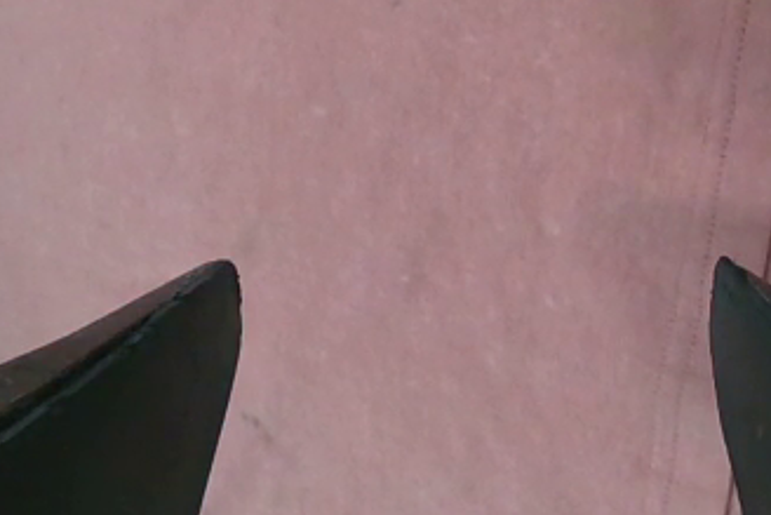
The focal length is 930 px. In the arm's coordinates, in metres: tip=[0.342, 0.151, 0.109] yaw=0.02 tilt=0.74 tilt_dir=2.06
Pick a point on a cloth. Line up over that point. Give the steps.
Cloth: at (475, 52)
Spot straight below the gripper: (631, 166)
Offset right in the image ≈ -0.042 m
Offset up in the image ≈ 0.027 m
Image right, in the arm's axes = (cos(yaw), sin(yaw)) = (cos(0.02), sin(0.02)) = (1.000, 0.020)
Image up, in the arm's axes = (-sin(yaw), cos(yaw)) = (-0.020, 1.000)
Move = offset right × image right + offset up × image up = -0.042 × (1.000, 0.020) + 0.027 × (-0.020, 1.000) = (-0.043, 0.026) m
New position = tip + move = (0.342, 0.151) + (-0.043, 0.026) = (0.299, 0.177) m
Length of the move = √((-0.043)² + 0.026²) = 0.050 m
Lined up before the move (within 0.02 m)? 0.050 ≥ 0.02, so no
